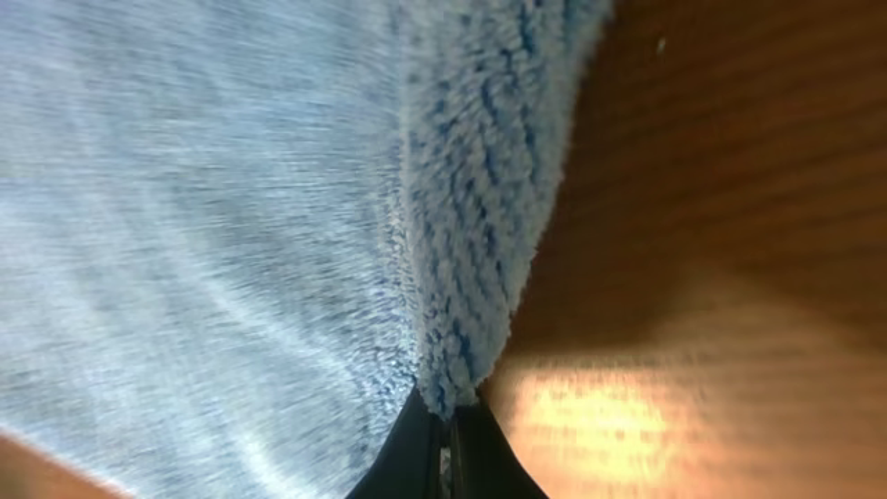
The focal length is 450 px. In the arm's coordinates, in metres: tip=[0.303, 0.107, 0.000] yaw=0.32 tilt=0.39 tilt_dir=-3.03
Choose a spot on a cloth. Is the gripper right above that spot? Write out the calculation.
Cloth: at (282, 160)
Where the gripper would land: (459, 379)
Offset right in the image ≈ -0.045 m
Offset up in the image ≈ 0.049 m
Image right, in the arm's axes = (cos(yaw), sin(yaw)) = (cos(0.32), sin(0.32)) = (0.949, 0.315)
Image up, in the arm's axes = (-sin(yaw), cos(yaw)) = (-0.315, 0.949)
Move = offset right * image right + offset up * image up = -0.045 * (0.949, 0.315) + 0.049 * (-0.315, 0.949) = (-0.058, 0.032) m
Goal = tip + move = (0.303, 0.107) + (-0.058, 0.032) = (0.245, 0.139) m
Length of the move = sqrt((-0.058)^2 + 0.032^2) = 0.066 m
Lined up (within 0.02 m)? 0.066 >= 0.02, so no
